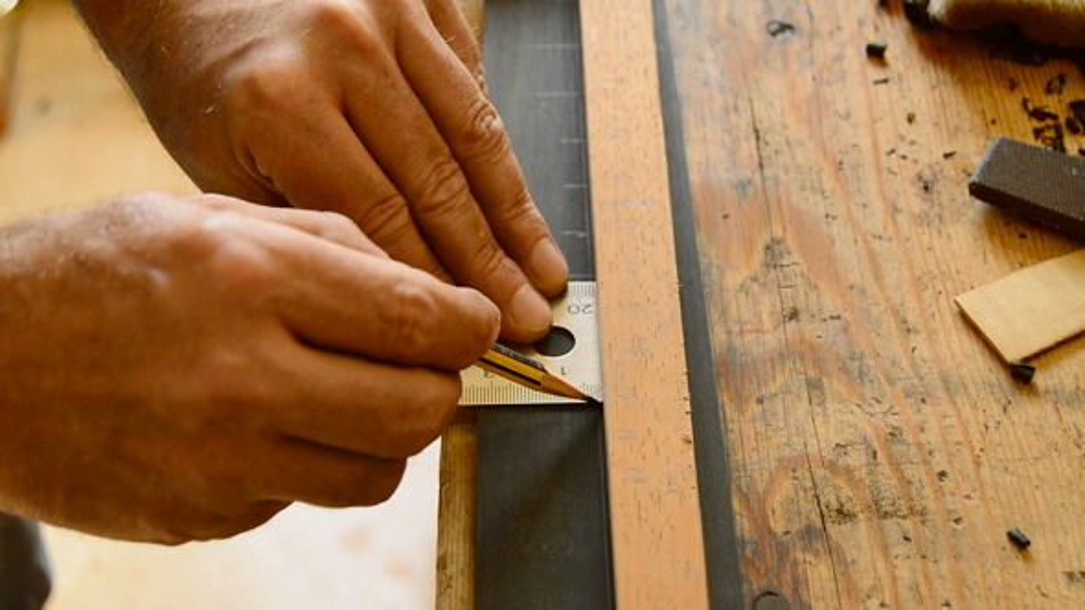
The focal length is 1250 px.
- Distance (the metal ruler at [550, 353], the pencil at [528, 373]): 2.7 cm
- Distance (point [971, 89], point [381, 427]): 22.2 cm
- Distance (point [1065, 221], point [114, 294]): 25.0 cm
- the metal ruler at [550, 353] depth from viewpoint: 33.6 cm
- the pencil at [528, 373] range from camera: 30.9 cm
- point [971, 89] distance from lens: 38.2 cm
